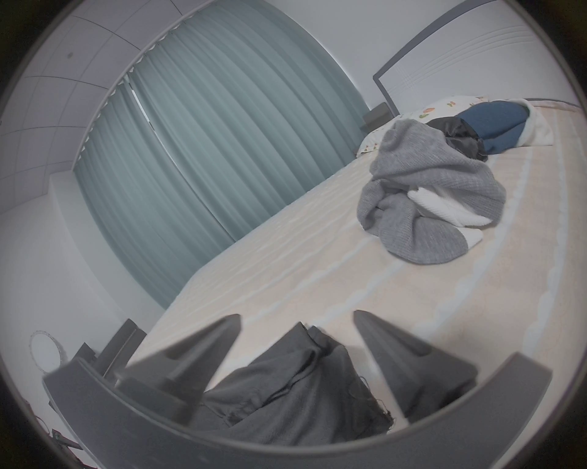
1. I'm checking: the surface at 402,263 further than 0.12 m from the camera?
yes
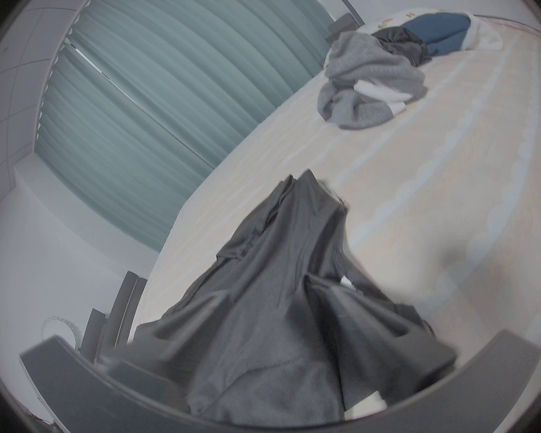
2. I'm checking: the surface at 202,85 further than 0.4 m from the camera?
yes
